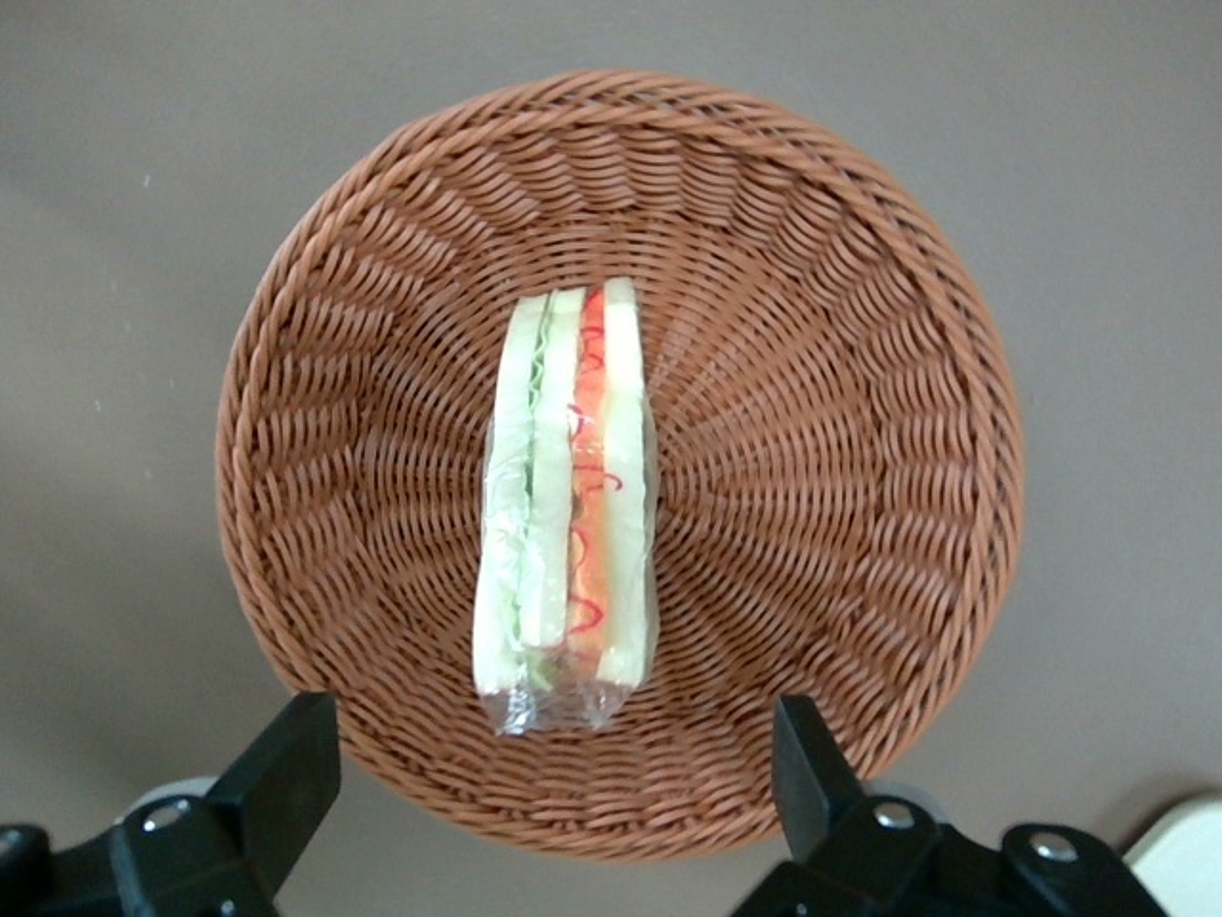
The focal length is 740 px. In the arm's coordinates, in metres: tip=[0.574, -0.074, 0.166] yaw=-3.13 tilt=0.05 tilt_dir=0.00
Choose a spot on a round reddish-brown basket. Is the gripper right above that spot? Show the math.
Round reddish-brown basket: pixel (833, 396)
Spot straight below the gripper: (578, 635)
Gap right in the image ≈ 0.093 m
Gap up in the image ≈ 0.058 m
Image right, in the arm's axes = (cos(yaw), sin(yaw)) = (cos(-3.13), sin(-3.13)) = (-1.000, -0.012)
Image up, in the arm's axes = (-sin(yaw), cos(yaw)) = (0.012, -1.000)
Move = gap right × image right + gap up × image up = 0.093 × (-1.000, -0.012) + 0.058 × (0.012, -1.000) = (-0.092, -0.059) m
New position = tip + move = (0.574, -0.074) + (-0.092, -0.059) = (0.482, -0.133) m
Distance to move = √((-0.092)² + (-0.059)²) = 0.109 m
Lined up (within 0.02 m)? 0.109 ≥ 0.02, so no
